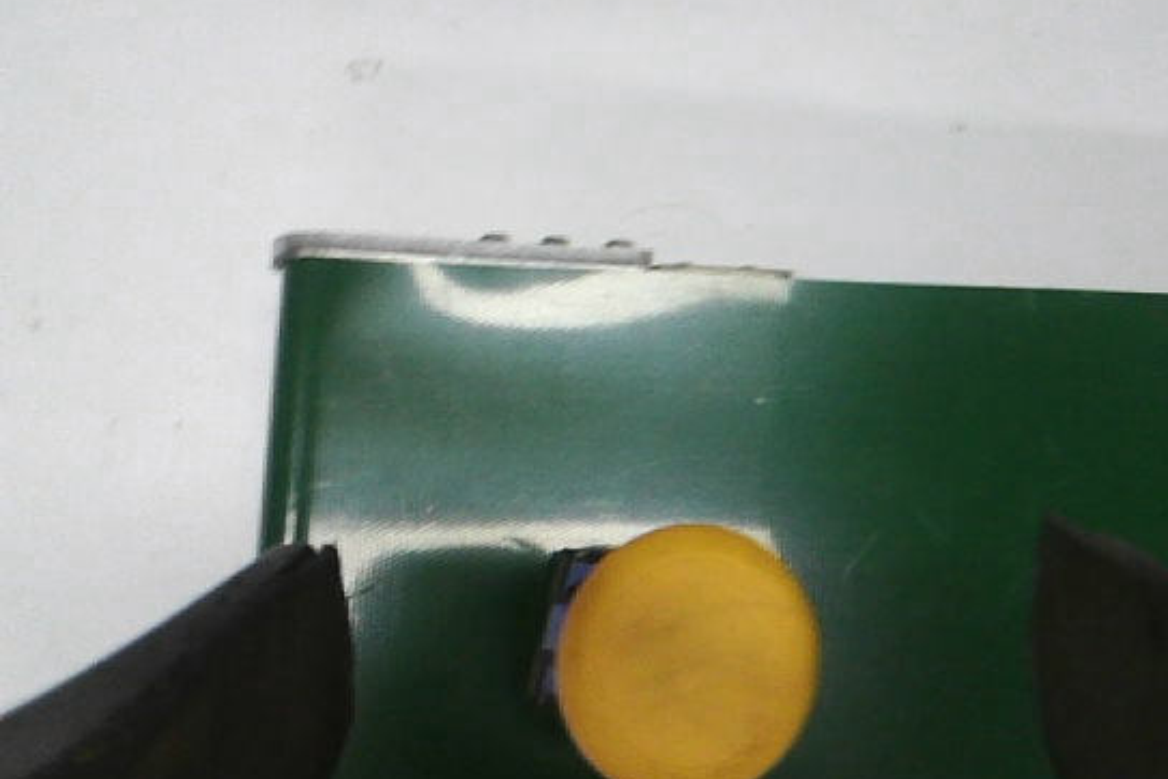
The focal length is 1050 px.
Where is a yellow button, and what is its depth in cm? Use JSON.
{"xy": [691, 650], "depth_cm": 15.5}
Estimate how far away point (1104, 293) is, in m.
0.251
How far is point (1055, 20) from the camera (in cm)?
34.5
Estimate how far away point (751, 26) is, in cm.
32.7
